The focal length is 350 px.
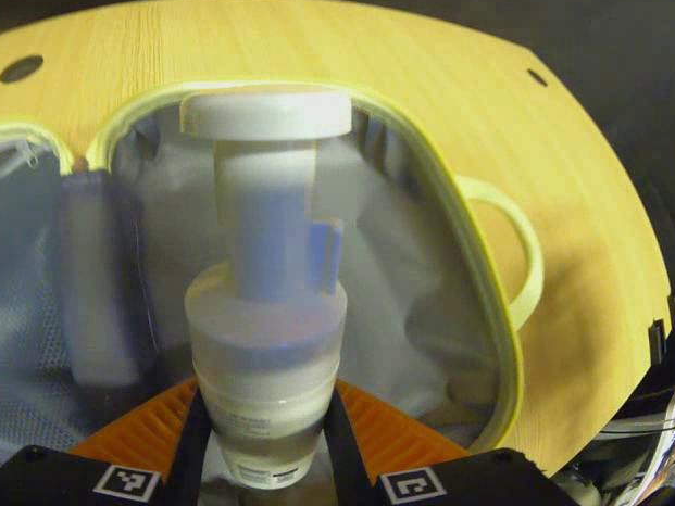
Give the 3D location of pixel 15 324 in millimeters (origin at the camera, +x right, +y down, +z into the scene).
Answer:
(-192, 53, 140)

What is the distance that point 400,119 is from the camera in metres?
0.23

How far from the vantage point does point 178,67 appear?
28.3cm

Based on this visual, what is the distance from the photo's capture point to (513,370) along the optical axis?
0.18 metres

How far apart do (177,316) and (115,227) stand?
7.4 cm

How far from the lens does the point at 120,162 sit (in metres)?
0.18

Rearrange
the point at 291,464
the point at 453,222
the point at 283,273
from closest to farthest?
the point at 283,273 → the point at 291,464 → the point at 453,222

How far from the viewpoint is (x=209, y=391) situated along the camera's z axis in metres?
0.10

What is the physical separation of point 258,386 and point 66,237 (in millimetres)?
134

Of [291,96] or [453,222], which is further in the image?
[453,222]

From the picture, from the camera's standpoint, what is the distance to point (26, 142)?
150 mm

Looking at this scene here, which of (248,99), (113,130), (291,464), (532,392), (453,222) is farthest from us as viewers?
(532,392)

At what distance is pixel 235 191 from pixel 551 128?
2.010 ft

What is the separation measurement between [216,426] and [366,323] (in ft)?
0.46

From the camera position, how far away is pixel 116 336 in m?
0.13

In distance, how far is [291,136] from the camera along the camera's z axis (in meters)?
0.07

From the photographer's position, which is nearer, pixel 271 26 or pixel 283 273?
pixel 283 273

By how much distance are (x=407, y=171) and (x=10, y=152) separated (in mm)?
291

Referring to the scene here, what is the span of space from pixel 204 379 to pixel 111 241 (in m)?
0.10

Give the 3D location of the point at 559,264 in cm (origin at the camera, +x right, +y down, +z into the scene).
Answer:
(27.1, 1.7, 36.0)

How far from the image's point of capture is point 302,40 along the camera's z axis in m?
0.35

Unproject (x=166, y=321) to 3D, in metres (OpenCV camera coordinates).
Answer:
(-0.102, 0.049, 0.189)

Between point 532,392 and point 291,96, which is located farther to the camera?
point 532,392
